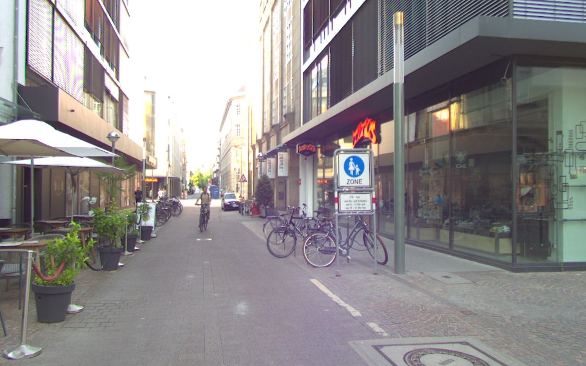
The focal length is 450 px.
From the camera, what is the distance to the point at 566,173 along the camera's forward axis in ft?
29.4

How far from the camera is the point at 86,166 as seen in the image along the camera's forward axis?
10.2m

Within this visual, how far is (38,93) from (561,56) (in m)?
13.7

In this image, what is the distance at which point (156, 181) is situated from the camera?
69.1 meters

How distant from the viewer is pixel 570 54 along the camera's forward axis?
8422mm

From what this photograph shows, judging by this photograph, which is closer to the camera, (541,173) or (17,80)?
(541,173)

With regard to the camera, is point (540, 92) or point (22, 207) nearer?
point (540, 92)

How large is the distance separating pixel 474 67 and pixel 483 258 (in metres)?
3.70

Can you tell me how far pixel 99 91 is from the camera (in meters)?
23.6

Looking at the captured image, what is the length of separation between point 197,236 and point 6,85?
7.73 metres

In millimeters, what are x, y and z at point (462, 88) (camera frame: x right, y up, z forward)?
(4060, 2230, 11055)

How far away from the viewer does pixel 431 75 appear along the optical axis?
9.80 m

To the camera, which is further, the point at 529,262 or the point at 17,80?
the point at 17,80

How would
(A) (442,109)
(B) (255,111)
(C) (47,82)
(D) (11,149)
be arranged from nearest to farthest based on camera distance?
(D) (11,149), (A) (442,109), (C) (47,82), (B) (255,111)

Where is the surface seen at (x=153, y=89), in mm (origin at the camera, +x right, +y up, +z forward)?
(-21669, 14078, 68432)

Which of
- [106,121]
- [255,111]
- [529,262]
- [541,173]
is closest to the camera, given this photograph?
[529,262]

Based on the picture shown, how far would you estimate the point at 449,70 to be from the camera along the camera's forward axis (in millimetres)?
9460

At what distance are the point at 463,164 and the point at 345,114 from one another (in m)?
4.57

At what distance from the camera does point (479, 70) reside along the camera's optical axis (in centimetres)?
924

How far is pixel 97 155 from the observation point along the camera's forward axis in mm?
10140

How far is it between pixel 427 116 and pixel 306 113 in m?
10.2

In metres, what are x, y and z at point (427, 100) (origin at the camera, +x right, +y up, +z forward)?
(3.66, 2.20, 12.54)

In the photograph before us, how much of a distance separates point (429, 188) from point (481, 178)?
1409 mm
